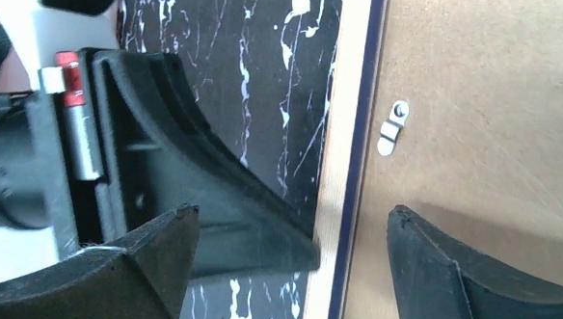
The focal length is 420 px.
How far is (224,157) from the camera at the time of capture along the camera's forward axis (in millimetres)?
194

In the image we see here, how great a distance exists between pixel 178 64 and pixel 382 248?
12.8cm

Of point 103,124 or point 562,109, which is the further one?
point 103,124

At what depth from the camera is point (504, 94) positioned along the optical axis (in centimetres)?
13.4

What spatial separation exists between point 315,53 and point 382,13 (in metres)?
0.047

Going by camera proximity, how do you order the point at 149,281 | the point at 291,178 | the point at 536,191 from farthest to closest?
the point at 291,178, the point at 536,191, the point at 149,281

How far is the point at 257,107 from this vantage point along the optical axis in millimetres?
246

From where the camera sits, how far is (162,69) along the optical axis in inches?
7.52

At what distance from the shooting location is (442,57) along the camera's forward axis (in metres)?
0.151

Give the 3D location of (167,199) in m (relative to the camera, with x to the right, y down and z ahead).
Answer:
(-0.048, 0.017, 0.180)

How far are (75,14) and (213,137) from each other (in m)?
0.076

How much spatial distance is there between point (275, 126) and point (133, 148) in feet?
0.280

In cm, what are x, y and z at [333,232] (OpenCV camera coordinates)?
(2.4, 3.4, 19.1)

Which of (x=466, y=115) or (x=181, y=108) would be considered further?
(x=181, y=108)

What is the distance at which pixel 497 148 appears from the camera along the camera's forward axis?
136 mm

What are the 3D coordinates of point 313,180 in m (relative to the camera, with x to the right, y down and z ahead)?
(0.017, 0.011, 0.215)

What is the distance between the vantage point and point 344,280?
0.187m

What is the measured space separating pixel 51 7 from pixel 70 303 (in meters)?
0.139

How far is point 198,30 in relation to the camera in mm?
294

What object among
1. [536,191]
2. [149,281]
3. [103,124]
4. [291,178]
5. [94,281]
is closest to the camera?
[94,281]

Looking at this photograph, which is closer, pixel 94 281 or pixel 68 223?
pixel 94 281

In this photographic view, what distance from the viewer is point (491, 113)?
13.8 centimetres

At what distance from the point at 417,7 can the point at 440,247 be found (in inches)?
4.01
